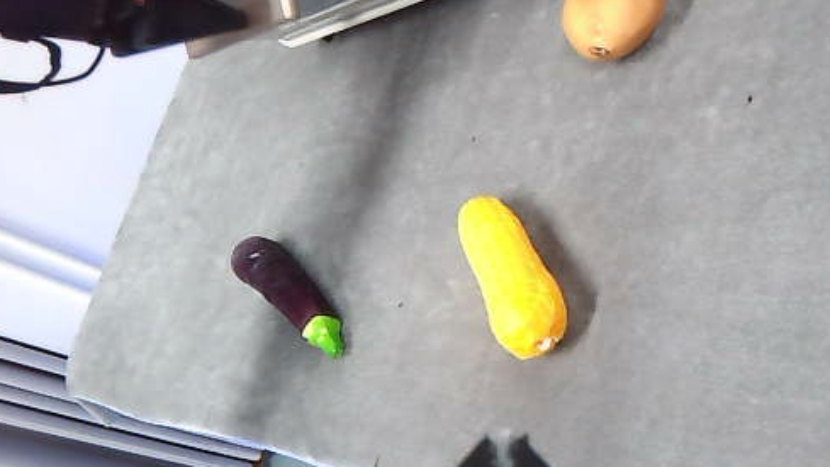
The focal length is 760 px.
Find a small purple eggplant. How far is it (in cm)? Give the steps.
Location: (287, 291)
Endpoints: (279, 311), (311, 276)
Size in pixels = sqrt((311 - 279)^2 + (311 - 276)^2) = 47 px
True size: about 4.0 cm
Depth = focal length * true size / size in pixels = 760 * 4.0 / 47 = 64.7 cm
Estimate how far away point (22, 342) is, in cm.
150.3
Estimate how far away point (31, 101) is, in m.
1.29
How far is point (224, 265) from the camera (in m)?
0.74
